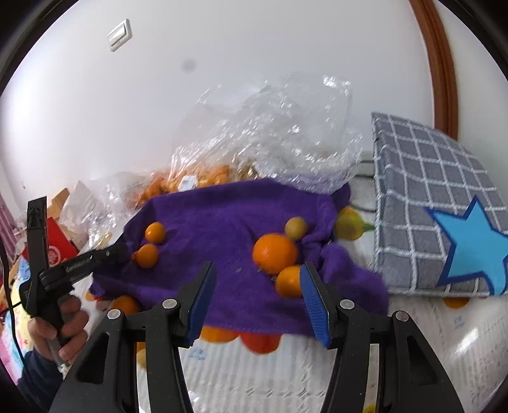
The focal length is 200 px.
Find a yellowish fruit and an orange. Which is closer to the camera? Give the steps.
Yellowish fruit: pixel (297, 228), depth ≈ 21.5 cm
Orange: pixel (274, 251), depth ≈ 17.7 cm
Compare the depths: 17.7 < 21.5
Closer: orange
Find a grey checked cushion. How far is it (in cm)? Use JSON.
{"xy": [422, 168], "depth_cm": 20.6}
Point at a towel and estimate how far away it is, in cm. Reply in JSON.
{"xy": [217, 224], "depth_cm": 29.1}
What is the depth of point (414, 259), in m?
0.138
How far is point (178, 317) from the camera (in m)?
0.070
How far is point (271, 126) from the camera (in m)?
0.319
